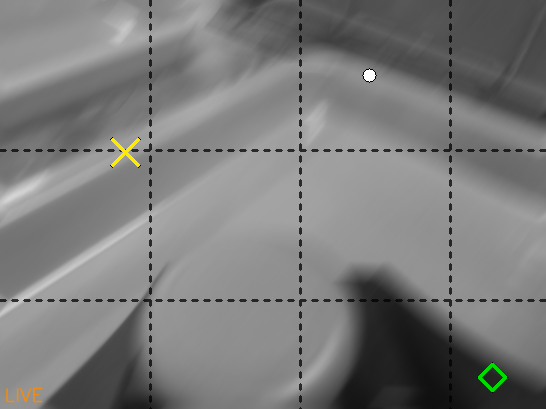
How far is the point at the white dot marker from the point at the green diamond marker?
20.9 cm
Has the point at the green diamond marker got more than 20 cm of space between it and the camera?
no
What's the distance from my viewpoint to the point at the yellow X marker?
18.3 cm
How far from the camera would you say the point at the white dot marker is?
24.9 cm
